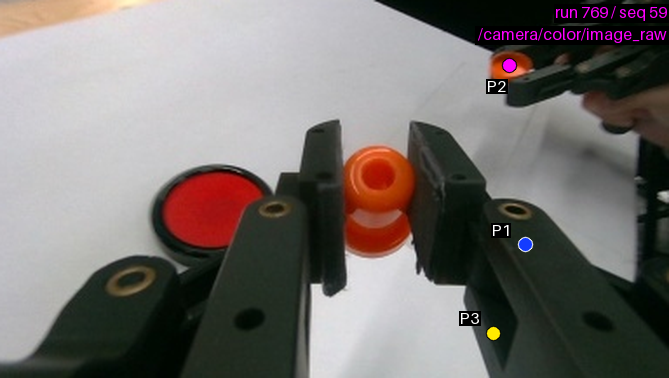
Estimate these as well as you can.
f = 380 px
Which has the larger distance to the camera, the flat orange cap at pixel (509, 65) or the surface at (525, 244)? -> In this photo, of the flat orange cap at pixel (509, 65) and the surface at (525, 244), the more distant one is the flat orange cap at pixel (509, 65).
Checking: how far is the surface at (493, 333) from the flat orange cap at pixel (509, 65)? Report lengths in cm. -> The distance of the surface at (493, 333) from the flat orange cap at pixel (509, 65) is about 24.0 centimeters.
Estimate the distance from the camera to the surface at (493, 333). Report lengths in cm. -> The camera depth at the surface at (493, 333) is 7.1 centimeters.
